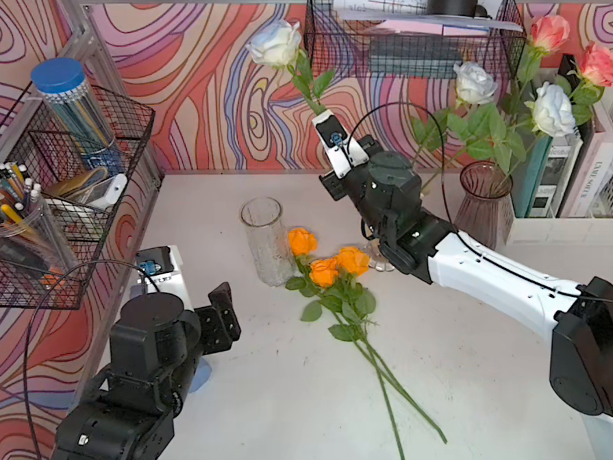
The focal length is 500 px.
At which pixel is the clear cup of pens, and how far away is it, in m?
(6, 208), 0.574 m
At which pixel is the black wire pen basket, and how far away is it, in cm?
(43, 212), 66.9 cm
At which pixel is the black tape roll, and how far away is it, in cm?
(453, 2), 83.5 cm
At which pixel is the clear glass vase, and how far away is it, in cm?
(267, 236), 90.6 cm
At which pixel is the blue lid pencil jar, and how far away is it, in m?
(62, 81), 0.703 m
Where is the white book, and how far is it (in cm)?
(602, 153), 91.6 cm
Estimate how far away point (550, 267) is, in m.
1.06
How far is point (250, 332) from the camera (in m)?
0.97
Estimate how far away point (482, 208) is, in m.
0.94
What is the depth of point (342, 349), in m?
0.94
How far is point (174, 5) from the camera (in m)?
0.95
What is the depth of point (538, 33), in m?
0.85
